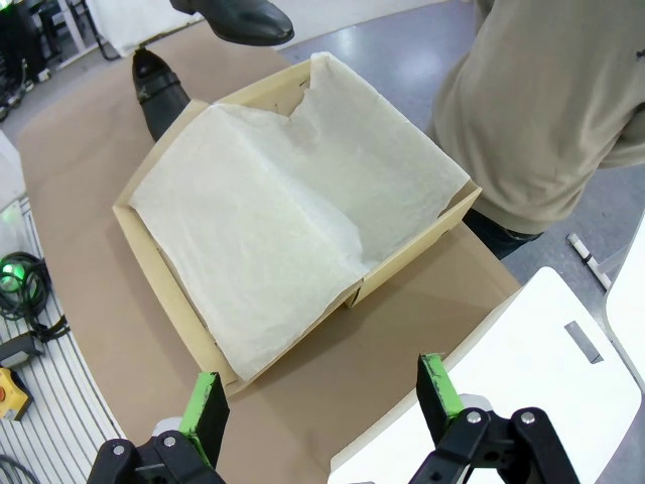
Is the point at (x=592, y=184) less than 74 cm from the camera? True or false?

False

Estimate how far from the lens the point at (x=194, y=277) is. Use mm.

477 mm

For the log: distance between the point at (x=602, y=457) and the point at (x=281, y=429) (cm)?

41.6 cm

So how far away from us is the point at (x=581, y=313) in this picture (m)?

0.361 m

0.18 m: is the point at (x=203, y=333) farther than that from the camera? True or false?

True

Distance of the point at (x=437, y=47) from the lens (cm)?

225.1 cm

